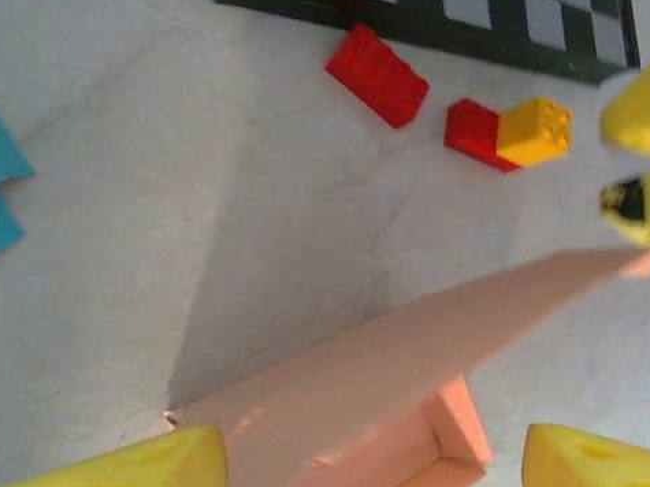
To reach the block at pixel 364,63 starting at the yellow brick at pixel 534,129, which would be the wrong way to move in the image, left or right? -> Right
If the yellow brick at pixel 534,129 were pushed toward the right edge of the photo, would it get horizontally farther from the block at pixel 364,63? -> Yes
